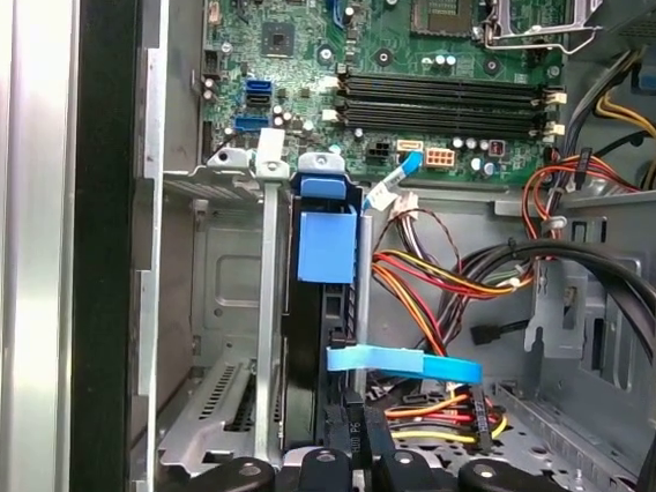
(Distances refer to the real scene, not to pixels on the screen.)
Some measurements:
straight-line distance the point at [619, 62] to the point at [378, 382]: 26cm
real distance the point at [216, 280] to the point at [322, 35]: 18cm
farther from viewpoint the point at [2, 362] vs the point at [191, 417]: the point at [2, 362]
